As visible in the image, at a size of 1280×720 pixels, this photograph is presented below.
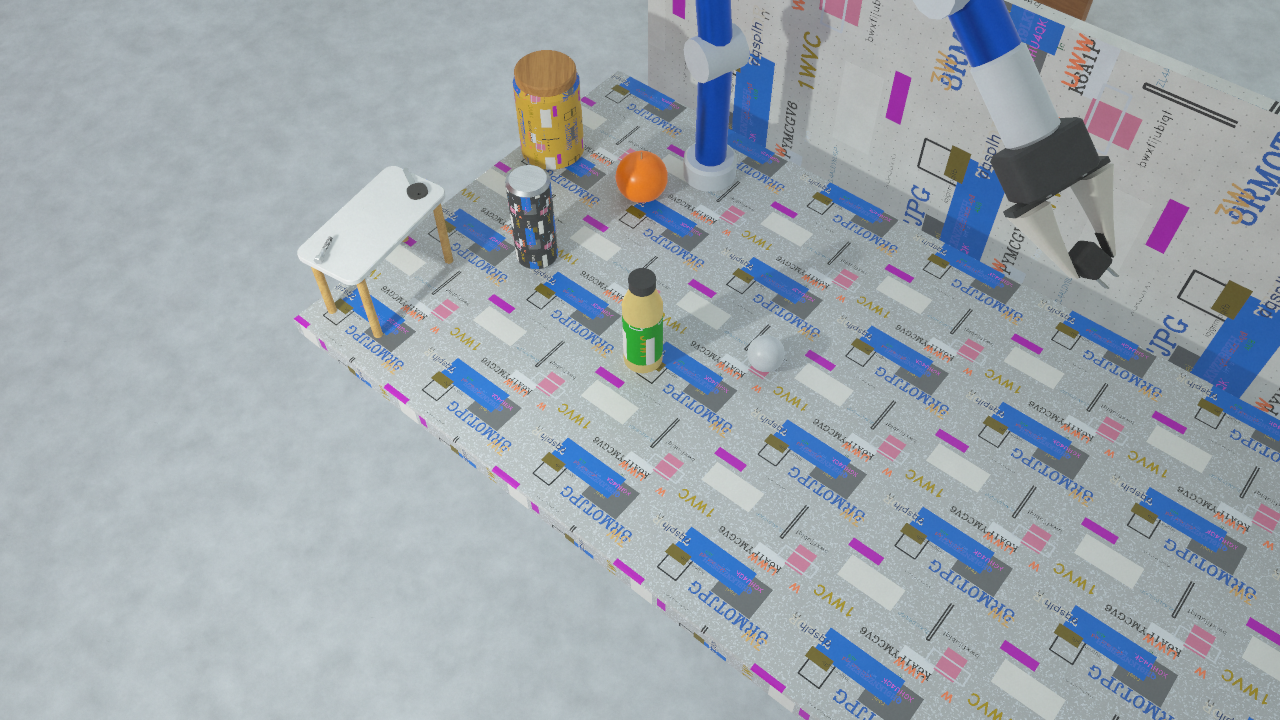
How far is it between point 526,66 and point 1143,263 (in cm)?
79.7

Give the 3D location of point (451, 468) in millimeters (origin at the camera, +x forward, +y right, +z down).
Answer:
(2012, -355, 204)

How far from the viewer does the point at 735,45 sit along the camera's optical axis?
4.137ft

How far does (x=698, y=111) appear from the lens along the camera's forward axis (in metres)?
1.34

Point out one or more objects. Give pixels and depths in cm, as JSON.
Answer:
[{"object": "can", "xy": [532, 216], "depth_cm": 126.2}, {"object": "ball", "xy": [766, 353], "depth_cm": 121.2}]

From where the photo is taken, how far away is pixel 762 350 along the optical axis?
1213 mm

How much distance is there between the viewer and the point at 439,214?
1280mm

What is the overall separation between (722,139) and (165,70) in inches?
76.58

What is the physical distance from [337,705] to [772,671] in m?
0.98

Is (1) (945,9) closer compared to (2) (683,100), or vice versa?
(1) (945,9)

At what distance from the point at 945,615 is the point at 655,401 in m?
0.39

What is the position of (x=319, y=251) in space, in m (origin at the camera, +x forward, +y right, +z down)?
(1.210, -0.363, -0.123)

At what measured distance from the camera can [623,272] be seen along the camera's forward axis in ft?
4.39

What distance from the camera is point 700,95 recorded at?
51.95 inches

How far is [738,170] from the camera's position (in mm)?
1446

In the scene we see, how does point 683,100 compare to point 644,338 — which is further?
point 683,100

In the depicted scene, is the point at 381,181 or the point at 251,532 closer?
the point at 381,181

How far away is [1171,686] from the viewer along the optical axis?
1.02 m
